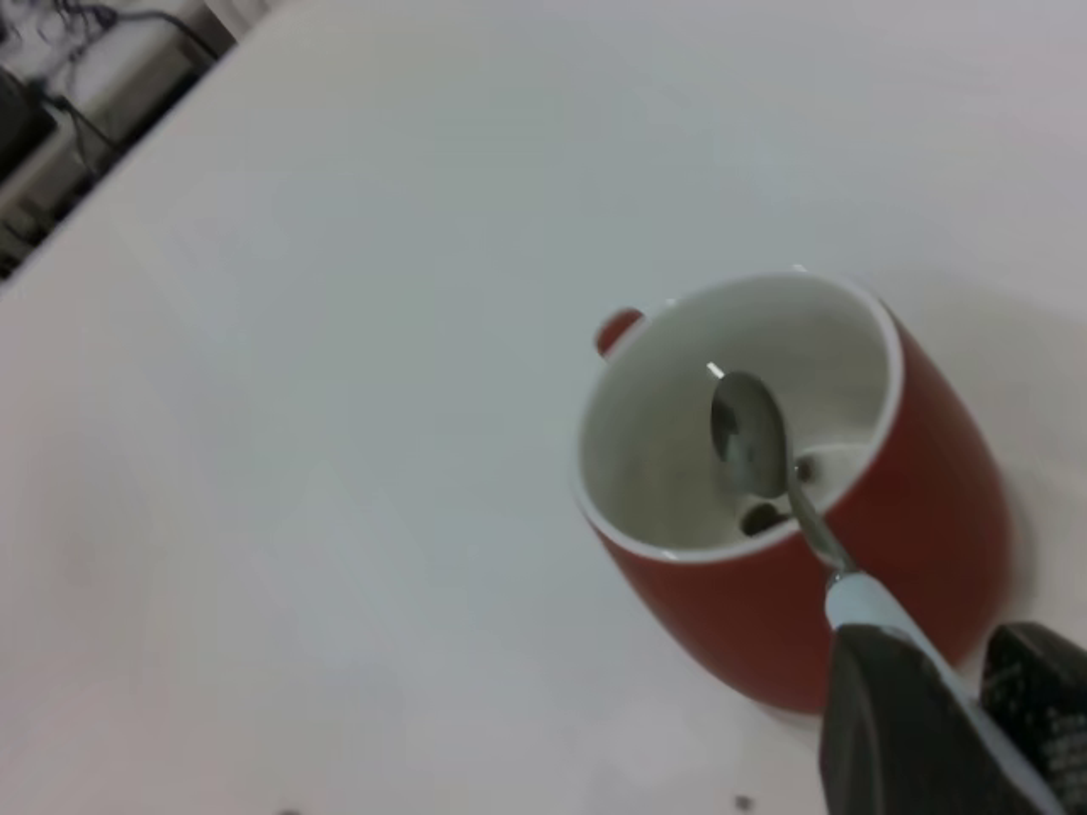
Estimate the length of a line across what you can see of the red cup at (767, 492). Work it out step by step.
Real size ≈ 8.7 cm
Opposite edges: (609, 551), (971, 418)
Apparent size = √((971 − 609)² + (551 − 418)²) = 386 px
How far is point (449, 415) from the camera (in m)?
0.415
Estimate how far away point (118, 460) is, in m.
0.539
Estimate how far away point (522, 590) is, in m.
0.347
